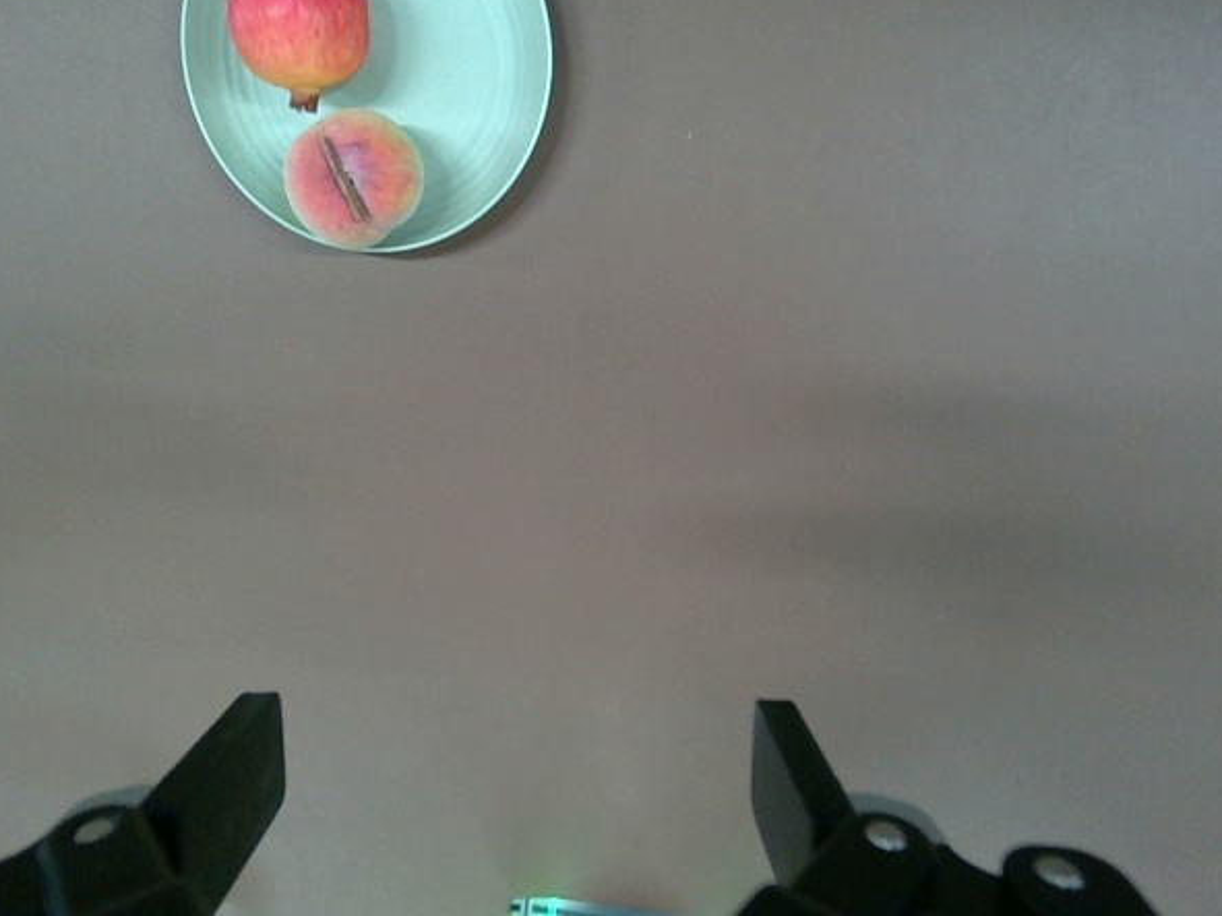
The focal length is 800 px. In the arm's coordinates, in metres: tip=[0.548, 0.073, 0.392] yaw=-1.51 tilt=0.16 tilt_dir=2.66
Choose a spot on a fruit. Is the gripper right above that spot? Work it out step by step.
Fruit: pixel (298, 11)
Going straight down, the gripper lands at: (602, 367)
Offset right in the image ≈ -0.163 m
Offset up in the image ≈ 0.213 m
Image right, in the arm's axes = (cos(yaw), sin(yaw)) = (cos(-1.51), sin(-1.51)) = (0.061, -0.998)
Image up, in the arm's axes = (-sin(yaw), cos(yaw)) = (0.998, 0.061)
Move = offset right × image right + offset up × image up = -0.163 × (0.061, -0.998) + 0.213 × (0.998, 0.061) = (0.203, 0.176) m
New position = tip + move = (0.548, 0.073) + (0.203, 0.176) = (0.751, 0.249) m
Distance to move = √(0.203² + 0.176²) = 0.269 m
Lined up (within 0.02 m)? 0.269 ≥ 0.02, so no
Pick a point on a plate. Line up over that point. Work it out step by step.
Plate: pixel (460, 63)
Going straight down, the gripper lands at: (602, 367)
Offset right in the image ≈ -0.087 m
Offset up in the image ≈ 0.195 m
Image right, in the arm's axes = (cos(yaw), sin(yaw)) = (cos(-1.51), sin(-1.51)) = (0.061, -0.998)
Image up, in the arm's axes = (-sin(yaw), cos(yaw)) = (0.998, 0.061)
Move = offset right × image right + offset up × image up = -0.087 × (0.061, -0.998) + 0.195 × (0.998, 0.061) = (0.189, 0.099) m
New position = tip + move = (0.548, 0.073) + (0.189, 0.099) = (0.737, 0.172) m
Distance to move = √(0.189² + 0.099²) = 0.213 m
Lined up already (within 0.02 m)? 0.213 ≥ 0.02, so no
